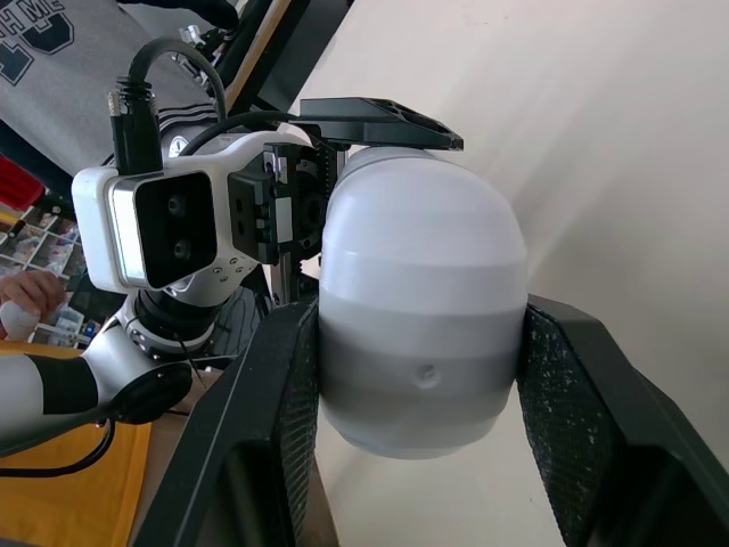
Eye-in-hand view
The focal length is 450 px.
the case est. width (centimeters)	3.9
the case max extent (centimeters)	6.1
